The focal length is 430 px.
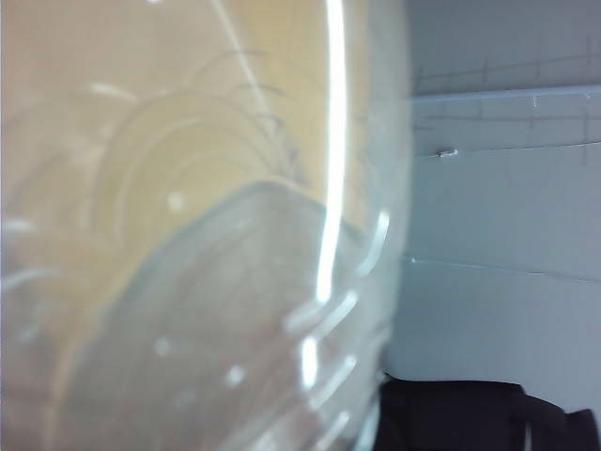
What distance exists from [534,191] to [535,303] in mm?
392

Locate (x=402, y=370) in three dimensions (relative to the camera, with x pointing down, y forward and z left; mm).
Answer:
(580, 1697, -382)

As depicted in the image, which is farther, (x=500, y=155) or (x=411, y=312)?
(x=411, y=312)

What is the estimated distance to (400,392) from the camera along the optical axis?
1.366 meters

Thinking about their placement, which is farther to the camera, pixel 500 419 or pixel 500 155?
pixel 500 155

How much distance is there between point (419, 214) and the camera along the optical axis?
5.377 feet

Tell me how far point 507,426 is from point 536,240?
0.681 meters

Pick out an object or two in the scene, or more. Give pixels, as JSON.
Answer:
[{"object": "bottle", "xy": [207, 235]}]

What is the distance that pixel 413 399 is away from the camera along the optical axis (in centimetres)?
130.5

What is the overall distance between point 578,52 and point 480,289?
0.857m

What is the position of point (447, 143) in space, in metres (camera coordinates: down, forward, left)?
(-0.299, 1.583, -0.523)

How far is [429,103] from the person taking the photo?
1.600 m

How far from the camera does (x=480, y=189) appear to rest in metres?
1.547

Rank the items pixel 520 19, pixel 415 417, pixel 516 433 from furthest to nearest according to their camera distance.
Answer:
pixel 520 19 → pixel 415 417 → pixel 516 433

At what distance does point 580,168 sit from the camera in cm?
141.6

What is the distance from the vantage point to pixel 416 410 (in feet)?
4.058

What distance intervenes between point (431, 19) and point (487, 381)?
1.267 metres

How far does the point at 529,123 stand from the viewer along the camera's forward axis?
4.821 ft
